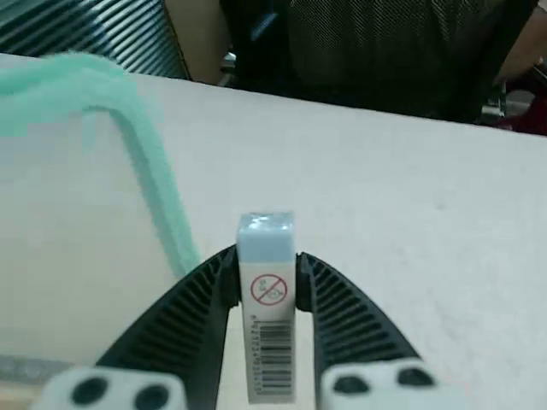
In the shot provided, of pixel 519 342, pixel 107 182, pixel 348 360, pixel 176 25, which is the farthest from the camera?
pixel 176 25

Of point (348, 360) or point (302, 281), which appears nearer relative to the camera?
point (348, 360)

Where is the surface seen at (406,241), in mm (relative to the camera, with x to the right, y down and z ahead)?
(109, 32, 338)

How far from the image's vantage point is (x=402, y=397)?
73 mm

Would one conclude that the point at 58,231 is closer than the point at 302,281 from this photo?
No

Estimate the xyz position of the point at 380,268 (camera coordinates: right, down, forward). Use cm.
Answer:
(8.2, 5.2, 31.9)

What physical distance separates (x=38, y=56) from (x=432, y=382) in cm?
98.5

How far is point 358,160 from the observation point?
0.41 metres

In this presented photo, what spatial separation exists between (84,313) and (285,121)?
28.8 centimetres

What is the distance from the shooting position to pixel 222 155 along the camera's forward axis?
0.41 metres

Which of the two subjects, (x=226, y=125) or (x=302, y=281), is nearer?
(x=302, y=281)

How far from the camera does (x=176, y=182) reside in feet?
1.27

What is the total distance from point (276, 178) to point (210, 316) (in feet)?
0.97

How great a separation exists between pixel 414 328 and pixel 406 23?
0.42 meters

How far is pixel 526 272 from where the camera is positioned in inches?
12.54

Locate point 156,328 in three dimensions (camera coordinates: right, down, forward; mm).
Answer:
(-30, 30, 94)

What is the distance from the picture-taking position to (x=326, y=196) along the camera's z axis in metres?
0.37

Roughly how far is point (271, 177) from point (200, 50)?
95.4 cm

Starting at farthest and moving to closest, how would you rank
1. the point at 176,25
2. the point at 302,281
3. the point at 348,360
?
1. the point at 176,25
2. the point at 302,281
3. the point at 348,360

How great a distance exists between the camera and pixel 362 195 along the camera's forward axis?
37.5 centimetres

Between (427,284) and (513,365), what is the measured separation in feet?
0.25

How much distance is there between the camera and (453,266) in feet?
1.05

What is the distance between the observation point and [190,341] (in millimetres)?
90
